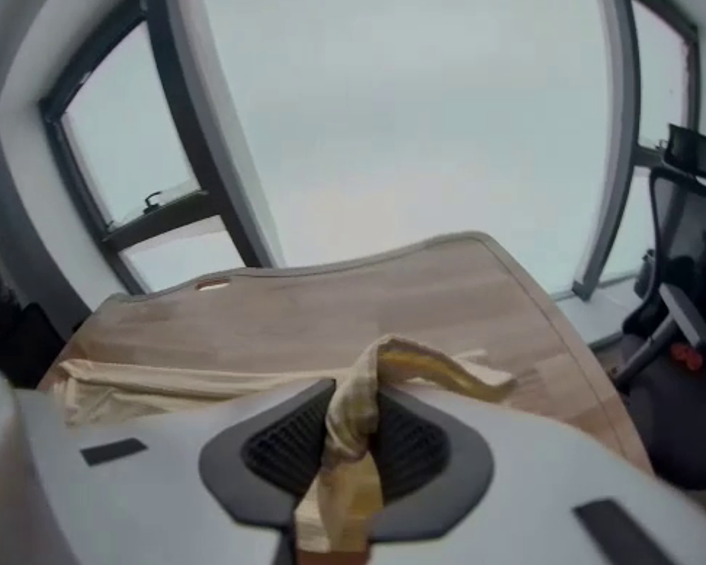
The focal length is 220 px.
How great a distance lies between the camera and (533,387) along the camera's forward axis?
19.7 centimetres

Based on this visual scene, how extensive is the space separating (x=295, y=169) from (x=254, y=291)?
0.476m

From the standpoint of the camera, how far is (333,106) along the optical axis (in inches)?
22.01

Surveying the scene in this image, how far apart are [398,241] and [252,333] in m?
0.668

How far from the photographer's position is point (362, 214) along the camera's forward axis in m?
0.789

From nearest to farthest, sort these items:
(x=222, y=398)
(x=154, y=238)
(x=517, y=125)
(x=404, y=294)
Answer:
(x=222, y=398), (x=404, y=294), (x=517, y=125), (x=154, y=238)

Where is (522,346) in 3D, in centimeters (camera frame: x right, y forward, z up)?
(21.9, 23.9, -8.5)

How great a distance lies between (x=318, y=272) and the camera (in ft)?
1.512

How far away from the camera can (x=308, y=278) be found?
45.0cm

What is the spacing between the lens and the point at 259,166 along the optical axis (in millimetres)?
678

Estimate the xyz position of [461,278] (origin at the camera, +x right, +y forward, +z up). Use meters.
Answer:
(0.190, 0.361, 0.006)

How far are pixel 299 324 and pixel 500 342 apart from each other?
0.976ft

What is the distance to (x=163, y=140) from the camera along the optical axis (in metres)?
0.575

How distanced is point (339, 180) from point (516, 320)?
0.665 metres

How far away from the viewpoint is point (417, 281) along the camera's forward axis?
0.379m

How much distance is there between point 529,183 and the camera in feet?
2.197

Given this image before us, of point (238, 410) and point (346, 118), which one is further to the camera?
point (346, 118)

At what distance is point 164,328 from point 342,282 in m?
0.423

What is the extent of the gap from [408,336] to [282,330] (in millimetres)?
200

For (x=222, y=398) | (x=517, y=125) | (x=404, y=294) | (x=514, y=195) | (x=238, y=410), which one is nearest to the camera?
(x=238, y=410)

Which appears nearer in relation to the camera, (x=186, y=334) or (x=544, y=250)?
(x=186, y=334)

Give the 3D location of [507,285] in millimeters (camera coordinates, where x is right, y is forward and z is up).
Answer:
(258, 322, -7)

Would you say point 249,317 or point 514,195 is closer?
point 249,317
